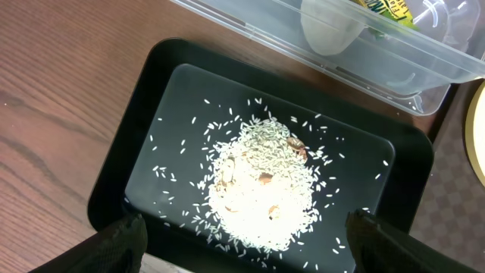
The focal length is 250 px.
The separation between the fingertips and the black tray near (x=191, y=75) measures 7.7 inches.
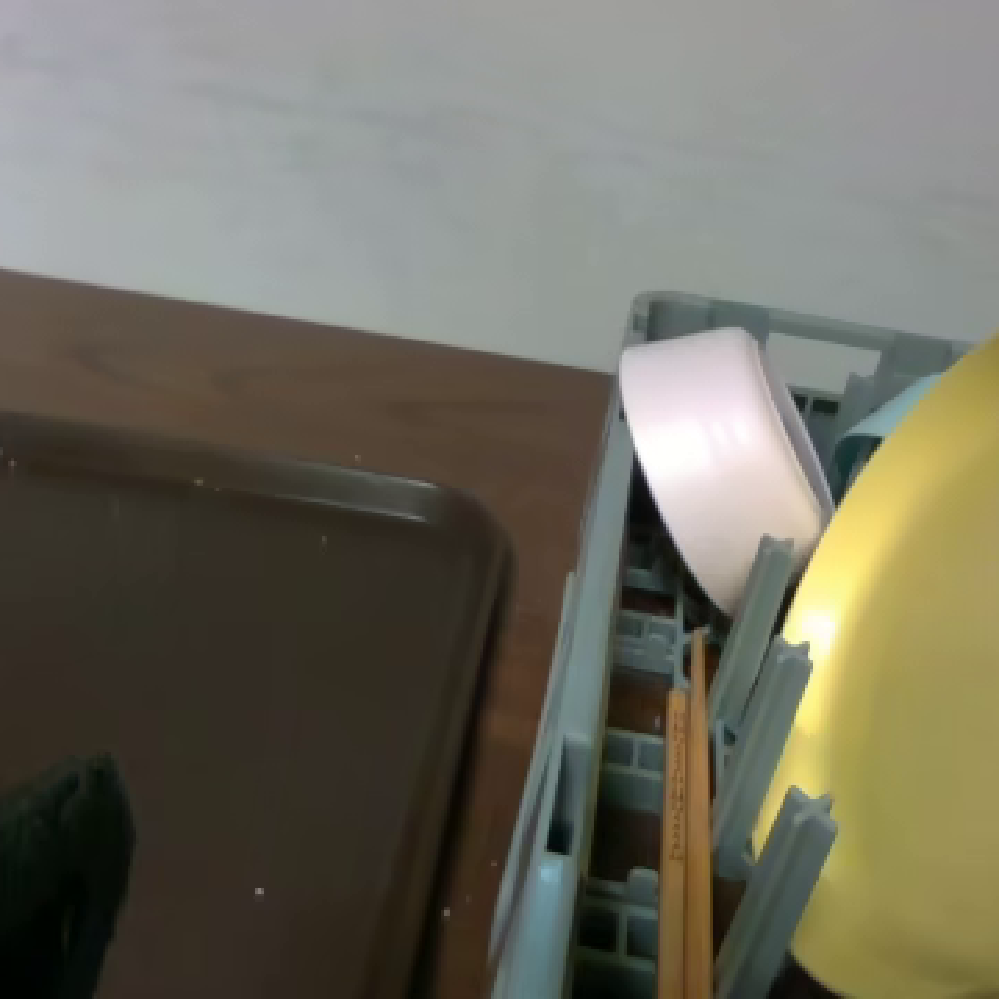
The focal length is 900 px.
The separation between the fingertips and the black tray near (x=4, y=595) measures 13.0 inches.
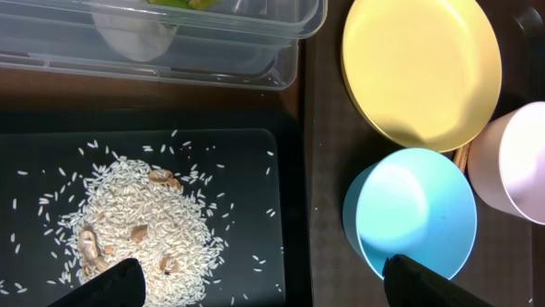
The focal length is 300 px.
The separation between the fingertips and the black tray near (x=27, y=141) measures 8.9 inches.
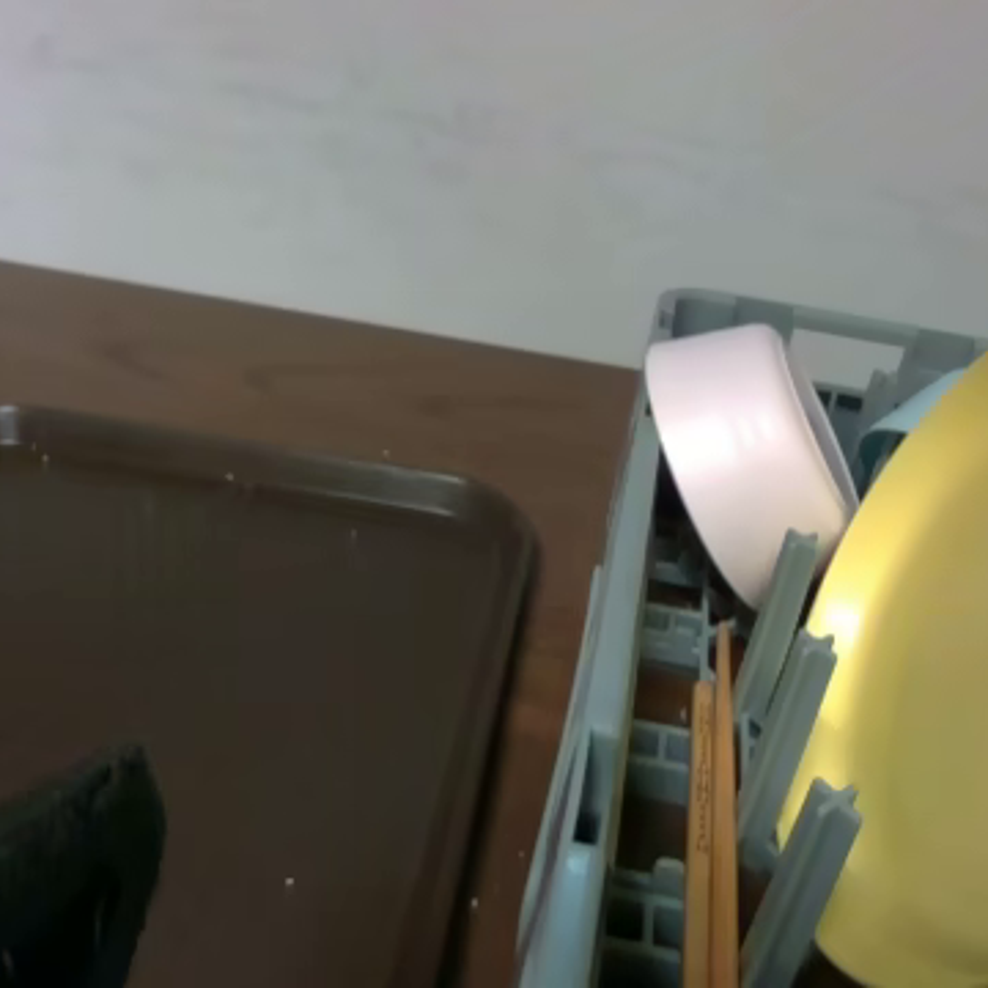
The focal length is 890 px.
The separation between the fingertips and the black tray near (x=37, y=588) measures 13.0 inches.
